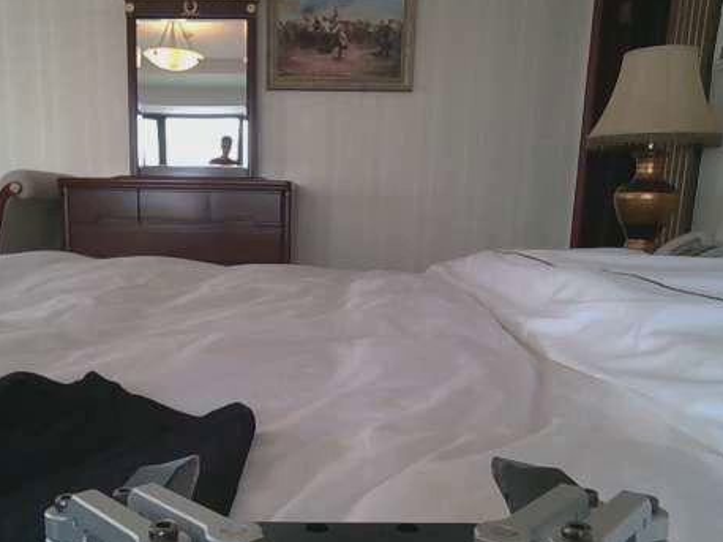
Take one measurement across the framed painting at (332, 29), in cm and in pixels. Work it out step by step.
Physical size: about 77.4 cm
Endpoints: (268, 29), (413, 31)
Size in the image = sqrt((413 - 268)^2 + (31 - 29)^2) = 145 px
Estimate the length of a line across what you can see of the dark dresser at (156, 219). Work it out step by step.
Physical size: about 112.2 cm
Endpoints: (66, 217), (291, 222)
Size in the image = sqrt((291 - 66)^2 + (222 - 217)^2) = 225 px
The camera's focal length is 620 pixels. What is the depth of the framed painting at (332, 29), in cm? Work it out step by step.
Depth = focal length * physical size / size in the image = 620 * 77.4 / 145 = 331.0 cm
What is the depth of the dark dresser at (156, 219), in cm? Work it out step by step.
Depth = focal length * physical size / size in the image = 620 * 112.2 / 225 = 309.2 cm
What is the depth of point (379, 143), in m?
3.401
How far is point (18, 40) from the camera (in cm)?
334.0
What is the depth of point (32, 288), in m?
1.125
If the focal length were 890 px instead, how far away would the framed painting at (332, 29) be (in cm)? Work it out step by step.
Depth = focal length * physical size / size in the image = 890 * 77.4 / 145 = 475.1 cm
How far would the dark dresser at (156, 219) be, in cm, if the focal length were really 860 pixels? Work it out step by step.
Depth = focal length * physical size / size in the image = 860 * 112.2 / 225 = 428.9 cm
